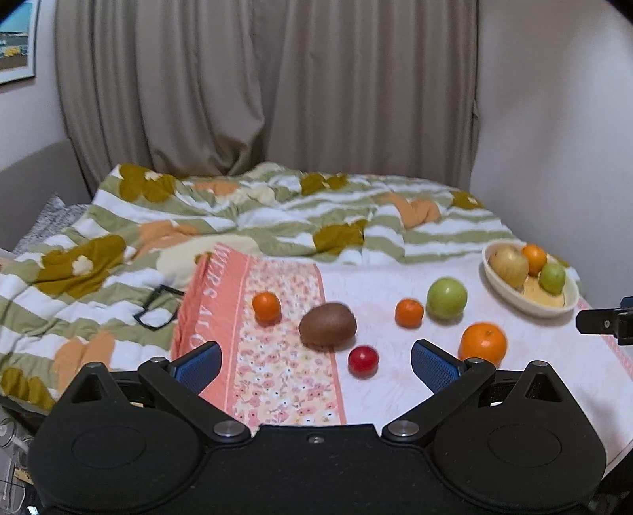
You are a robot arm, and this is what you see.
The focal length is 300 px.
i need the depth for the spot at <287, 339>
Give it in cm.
33.9 centimetres
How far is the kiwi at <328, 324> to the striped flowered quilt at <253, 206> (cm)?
74.3 centimetres
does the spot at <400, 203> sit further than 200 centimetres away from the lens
no
